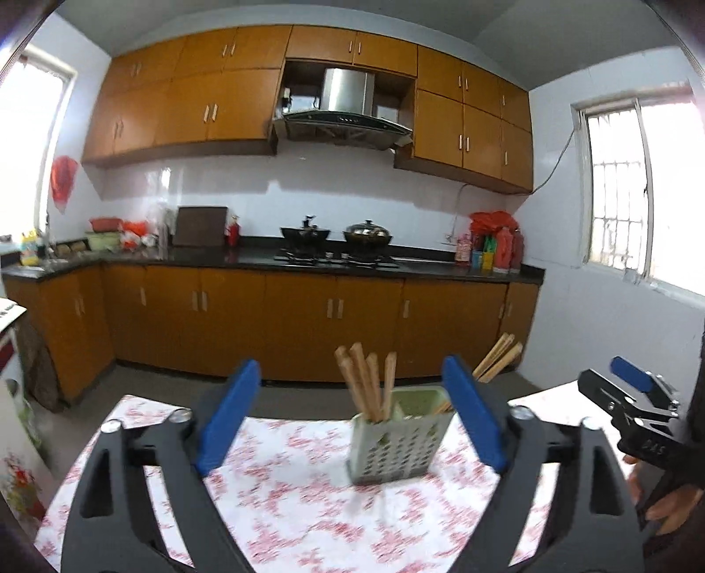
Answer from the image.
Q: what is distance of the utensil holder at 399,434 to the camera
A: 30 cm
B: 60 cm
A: A
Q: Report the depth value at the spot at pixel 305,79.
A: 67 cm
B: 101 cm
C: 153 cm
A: C
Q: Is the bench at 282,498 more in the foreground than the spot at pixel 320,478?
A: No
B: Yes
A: B
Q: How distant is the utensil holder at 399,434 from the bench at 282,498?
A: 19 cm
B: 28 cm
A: A
